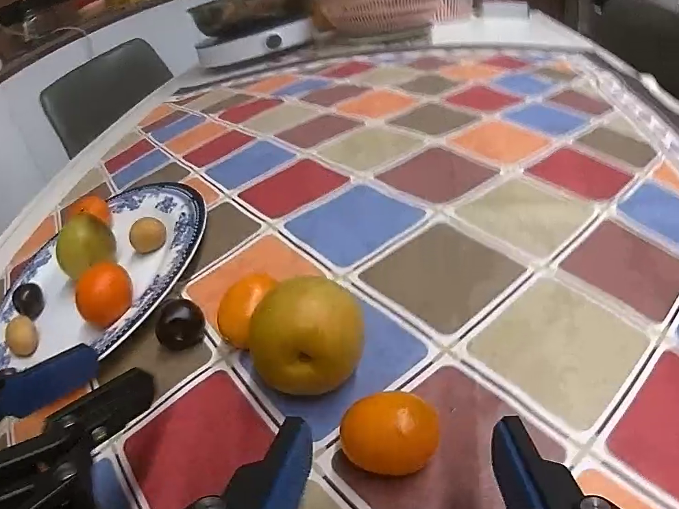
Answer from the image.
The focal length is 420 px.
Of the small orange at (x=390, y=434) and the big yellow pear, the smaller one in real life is the small orange.
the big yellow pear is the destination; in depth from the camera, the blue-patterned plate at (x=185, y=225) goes closer
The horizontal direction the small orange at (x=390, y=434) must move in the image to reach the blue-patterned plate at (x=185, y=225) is left.
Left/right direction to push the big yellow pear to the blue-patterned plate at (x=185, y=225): left.
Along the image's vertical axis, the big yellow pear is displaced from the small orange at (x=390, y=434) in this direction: up.
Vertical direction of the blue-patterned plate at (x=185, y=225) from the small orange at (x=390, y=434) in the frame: up
